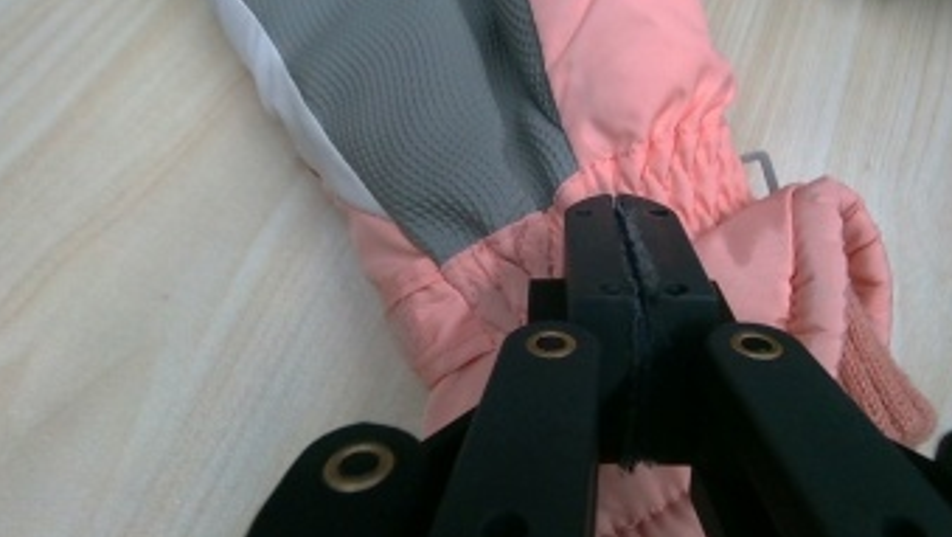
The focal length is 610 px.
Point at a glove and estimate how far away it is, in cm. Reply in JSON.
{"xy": [459, 9], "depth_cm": 13.8}
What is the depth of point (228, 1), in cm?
13.5
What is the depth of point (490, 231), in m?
0.115
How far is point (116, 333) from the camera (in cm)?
13.3
